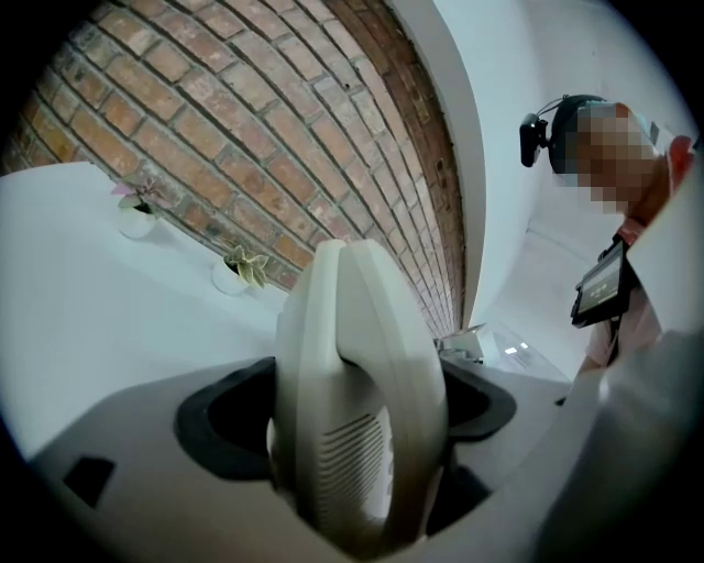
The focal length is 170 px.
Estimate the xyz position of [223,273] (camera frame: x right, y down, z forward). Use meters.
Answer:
(-0.181, -0.009, 0.199)

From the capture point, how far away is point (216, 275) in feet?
0.657

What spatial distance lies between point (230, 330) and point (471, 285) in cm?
134.3

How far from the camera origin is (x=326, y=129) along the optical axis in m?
0.260

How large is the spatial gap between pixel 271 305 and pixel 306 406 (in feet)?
0.892

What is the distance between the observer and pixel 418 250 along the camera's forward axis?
624mm

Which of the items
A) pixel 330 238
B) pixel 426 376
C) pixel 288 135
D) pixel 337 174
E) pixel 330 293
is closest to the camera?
pixel 426 376

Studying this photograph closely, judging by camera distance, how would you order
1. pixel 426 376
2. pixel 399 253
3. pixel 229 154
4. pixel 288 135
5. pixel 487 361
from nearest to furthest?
pixel 426 376 < pixel 487 361 < pixel 229 154 < pixel 288 135 < pixel 399 253

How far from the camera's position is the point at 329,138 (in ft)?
0.899

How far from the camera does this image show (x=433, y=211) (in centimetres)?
55.6

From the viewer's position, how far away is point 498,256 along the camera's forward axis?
0.960 meters

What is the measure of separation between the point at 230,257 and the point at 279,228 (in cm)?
14.2

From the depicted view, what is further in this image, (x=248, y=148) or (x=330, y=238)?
(x=330, y=238)

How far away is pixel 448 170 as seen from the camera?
0.485 meters

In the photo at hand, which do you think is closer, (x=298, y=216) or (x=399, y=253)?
(x=298, y=216)

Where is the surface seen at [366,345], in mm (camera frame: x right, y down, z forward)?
(7, 33, 80)

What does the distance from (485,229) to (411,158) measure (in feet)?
1.468

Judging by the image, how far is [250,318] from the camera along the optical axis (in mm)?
230

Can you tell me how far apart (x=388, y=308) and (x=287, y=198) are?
1.048 ft

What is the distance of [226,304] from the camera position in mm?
206

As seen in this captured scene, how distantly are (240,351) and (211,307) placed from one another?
0.071 m

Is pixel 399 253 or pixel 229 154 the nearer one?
pixel 229 154

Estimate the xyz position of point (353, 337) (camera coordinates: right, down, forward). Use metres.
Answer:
(0.000, 0.030, 0.085)
